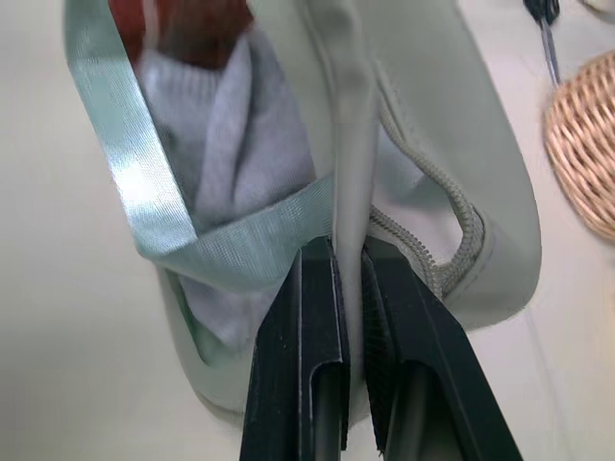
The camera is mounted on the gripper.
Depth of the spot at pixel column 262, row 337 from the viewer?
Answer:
6.4 centimetres
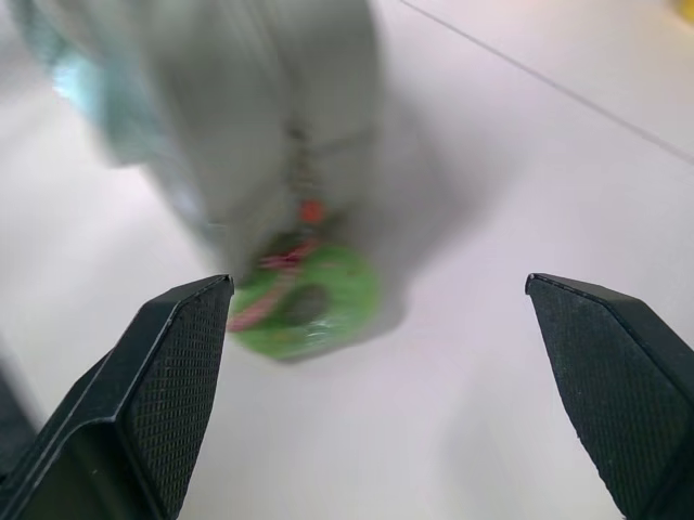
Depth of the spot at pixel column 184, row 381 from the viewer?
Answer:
7.2 centimetres
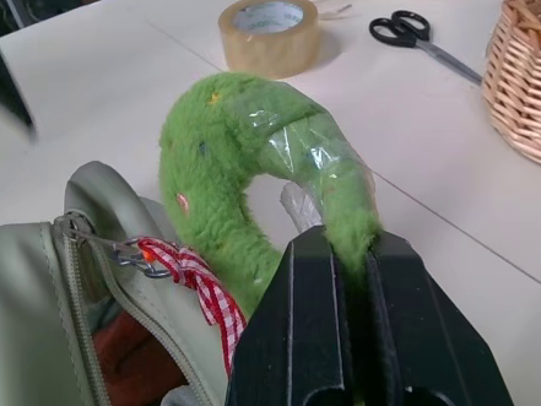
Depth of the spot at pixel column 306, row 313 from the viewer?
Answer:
6.6 centimetres
